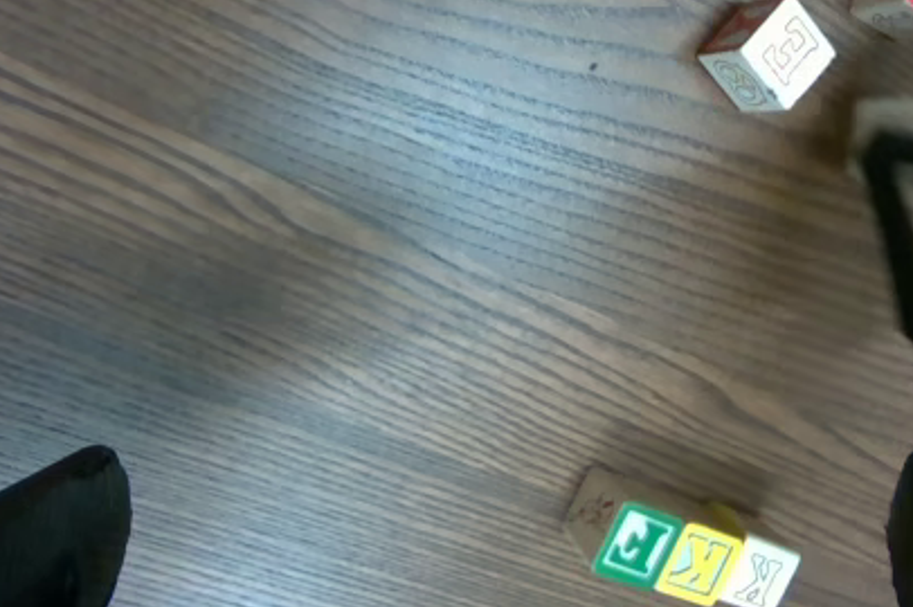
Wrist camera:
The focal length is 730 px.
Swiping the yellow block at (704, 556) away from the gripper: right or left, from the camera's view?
Right.
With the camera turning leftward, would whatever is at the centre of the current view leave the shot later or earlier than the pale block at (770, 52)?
Later.
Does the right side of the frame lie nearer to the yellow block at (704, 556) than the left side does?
Yes.
